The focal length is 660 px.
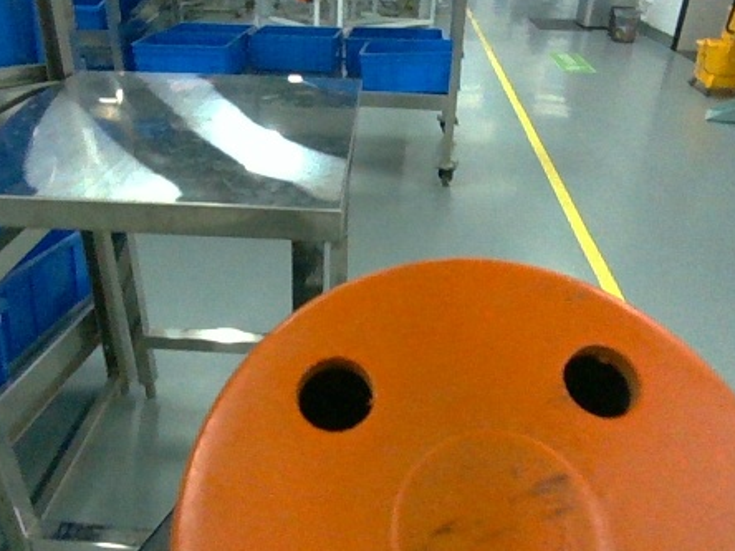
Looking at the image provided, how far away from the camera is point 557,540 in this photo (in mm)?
68

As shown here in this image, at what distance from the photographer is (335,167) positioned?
0.827 m

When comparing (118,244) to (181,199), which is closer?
(181,199)

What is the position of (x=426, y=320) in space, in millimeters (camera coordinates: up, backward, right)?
(-5, -81, 7)

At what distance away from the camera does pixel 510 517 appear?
0.228 ft

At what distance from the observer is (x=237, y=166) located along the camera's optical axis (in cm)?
82.2

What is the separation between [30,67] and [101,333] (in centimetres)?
60.8

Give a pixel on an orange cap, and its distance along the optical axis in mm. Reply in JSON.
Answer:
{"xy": [509, 483], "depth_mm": 71}

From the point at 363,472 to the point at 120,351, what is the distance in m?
1.568

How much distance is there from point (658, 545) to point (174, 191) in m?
0.734

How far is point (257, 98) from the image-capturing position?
111.1cm

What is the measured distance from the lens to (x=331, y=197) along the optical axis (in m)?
0.744

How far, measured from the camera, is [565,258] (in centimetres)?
241.9

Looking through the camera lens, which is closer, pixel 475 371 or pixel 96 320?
pixel 475 371

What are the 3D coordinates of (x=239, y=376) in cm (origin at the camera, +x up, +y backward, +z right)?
(-1.2, -7.7, -1.5)

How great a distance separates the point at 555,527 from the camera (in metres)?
0.069

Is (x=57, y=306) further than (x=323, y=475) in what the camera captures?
Yes
